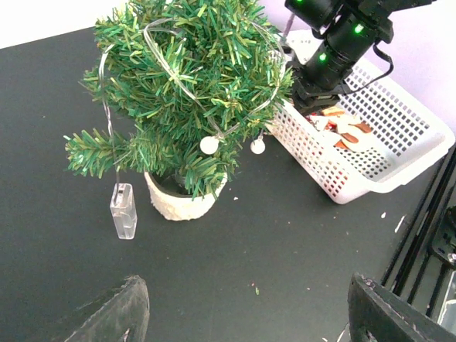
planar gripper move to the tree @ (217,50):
Left by 2.6 cm, then up by 6.6 cm.
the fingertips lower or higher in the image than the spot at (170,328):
Higher.
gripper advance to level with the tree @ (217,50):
18.0 cm.
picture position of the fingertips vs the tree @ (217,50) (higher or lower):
Lower.
